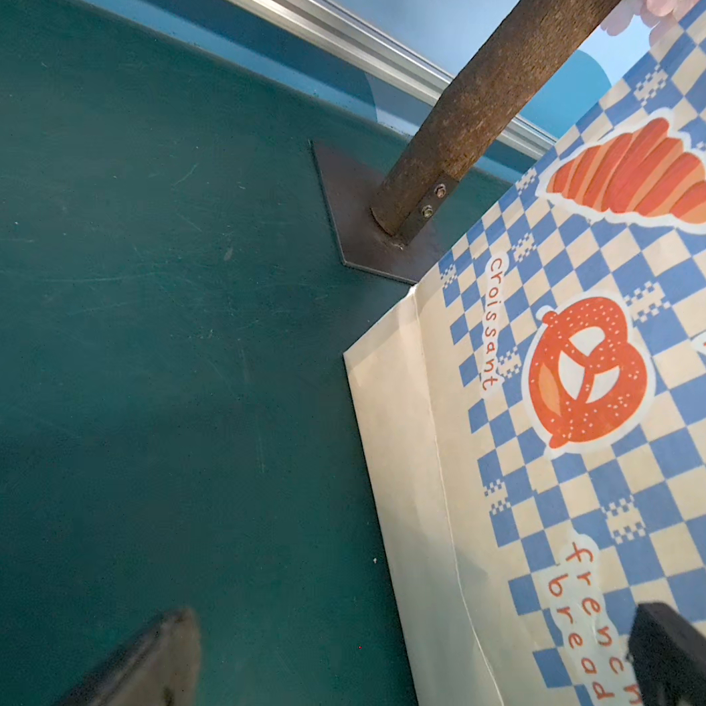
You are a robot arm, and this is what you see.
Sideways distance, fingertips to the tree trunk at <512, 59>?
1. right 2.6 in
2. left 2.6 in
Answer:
1. right 2.6 in
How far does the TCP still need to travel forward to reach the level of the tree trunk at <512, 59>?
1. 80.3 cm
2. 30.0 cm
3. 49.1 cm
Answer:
2. 30.0 cm
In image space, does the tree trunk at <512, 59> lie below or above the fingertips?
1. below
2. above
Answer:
2. above
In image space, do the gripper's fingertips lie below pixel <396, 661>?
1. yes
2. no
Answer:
2. no
